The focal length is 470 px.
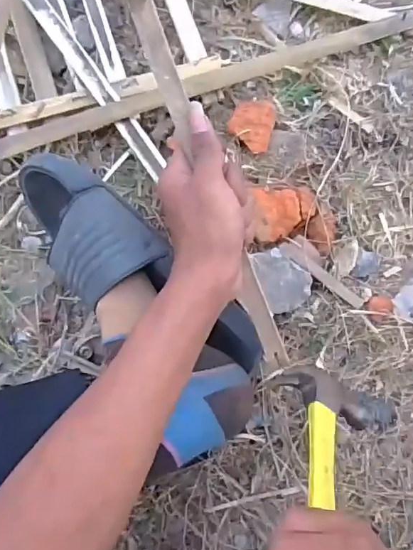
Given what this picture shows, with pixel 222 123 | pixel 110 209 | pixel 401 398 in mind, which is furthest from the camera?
pixel 222 123

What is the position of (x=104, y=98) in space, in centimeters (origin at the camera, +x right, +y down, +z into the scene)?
(-9.6, -16.9, 45.4)

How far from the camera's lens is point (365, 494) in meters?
0.430

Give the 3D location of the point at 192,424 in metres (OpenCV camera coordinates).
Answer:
(-0.011, 0.118, 0.376)

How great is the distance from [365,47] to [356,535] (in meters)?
0.466

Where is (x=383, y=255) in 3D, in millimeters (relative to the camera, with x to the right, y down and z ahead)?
(176, -19, 453)

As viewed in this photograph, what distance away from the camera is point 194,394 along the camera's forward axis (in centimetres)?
37.4

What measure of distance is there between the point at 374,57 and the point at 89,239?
0.361 meters

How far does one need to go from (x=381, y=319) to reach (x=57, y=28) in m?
0.419

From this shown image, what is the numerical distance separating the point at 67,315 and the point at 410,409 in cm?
34.2

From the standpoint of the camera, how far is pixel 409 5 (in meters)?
0.496

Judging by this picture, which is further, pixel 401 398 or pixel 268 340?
pixel 401 398

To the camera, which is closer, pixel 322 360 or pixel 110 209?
pixel 110 209

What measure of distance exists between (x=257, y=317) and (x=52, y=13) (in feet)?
1.154

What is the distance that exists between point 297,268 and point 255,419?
0.482ft

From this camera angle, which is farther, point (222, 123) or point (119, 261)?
point (222, 123)

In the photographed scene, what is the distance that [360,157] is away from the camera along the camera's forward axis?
0.469 m

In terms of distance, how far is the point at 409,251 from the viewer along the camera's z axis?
0.452 metres

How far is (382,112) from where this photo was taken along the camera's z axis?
0.476 metres

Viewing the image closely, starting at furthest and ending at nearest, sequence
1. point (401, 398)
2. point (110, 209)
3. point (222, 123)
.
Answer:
point (222, 123), point (401, 398), point (110, 209)

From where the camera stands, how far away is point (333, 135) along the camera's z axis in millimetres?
477

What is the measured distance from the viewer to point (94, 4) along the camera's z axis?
0.484 metres

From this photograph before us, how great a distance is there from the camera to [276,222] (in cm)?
44.6
